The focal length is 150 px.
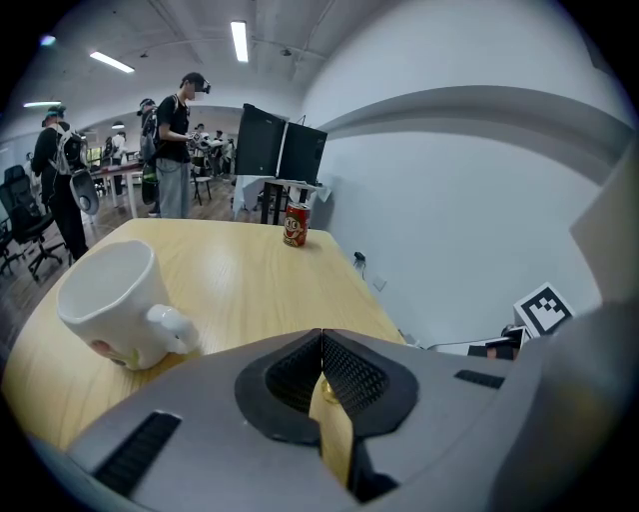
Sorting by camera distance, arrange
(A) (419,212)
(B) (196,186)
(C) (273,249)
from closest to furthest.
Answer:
(C) (273,249)
(A) (419,212)
(B) (196,186)

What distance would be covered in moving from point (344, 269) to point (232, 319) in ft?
0.706

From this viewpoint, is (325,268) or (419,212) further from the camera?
(419,212)

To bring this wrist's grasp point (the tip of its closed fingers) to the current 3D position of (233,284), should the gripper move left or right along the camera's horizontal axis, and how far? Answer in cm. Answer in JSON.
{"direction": "left", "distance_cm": 13.3}

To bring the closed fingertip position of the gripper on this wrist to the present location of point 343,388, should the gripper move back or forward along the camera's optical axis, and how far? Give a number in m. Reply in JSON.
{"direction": "back", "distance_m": 0.035}

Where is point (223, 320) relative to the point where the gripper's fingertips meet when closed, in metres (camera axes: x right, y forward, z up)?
(-0.119, 0.038, -0.022)

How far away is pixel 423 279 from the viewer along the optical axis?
66.2 cm

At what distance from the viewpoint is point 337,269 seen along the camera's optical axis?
292 mm

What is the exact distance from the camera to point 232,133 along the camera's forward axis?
3.156 metres

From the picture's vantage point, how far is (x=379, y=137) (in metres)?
0.921

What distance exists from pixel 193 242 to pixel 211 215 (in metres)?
2.180

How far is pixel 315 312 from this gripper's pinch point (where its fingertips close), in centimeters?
8.8

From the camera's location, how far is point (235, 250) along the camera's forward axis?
264 mm

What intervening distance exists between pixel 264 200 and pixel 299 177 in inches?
18.38

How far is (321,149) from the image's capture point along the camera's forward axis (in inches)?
45.30

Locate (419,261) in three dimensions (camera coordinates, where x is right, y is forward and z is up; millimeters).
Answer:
(511, 690, -34)

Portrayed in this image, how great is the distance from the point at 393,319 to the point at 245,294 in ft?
2.870

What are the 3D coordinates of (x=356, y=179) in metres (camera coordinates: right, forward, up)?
(0.314, 1.189, 0.644)

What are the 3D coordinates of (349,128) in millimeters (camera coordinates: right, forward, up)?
(308, 1274, 1308)

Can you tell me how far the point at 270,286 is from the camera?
0.697 ft

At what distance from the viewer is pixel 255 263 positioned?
247 mm

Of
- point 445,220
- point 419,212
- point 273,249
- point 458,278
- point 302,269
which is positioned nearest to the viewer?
point 302,269

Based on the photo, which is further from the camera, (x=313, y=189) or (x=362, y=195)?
(x=313, y=189)

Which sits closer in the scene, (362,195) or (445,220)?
(445,220)

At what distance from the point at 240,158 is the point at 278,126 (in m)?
0.421

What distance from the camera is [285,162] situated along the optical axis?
1.125 metres

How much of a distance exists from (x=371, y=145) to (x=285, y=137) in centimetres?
69.8
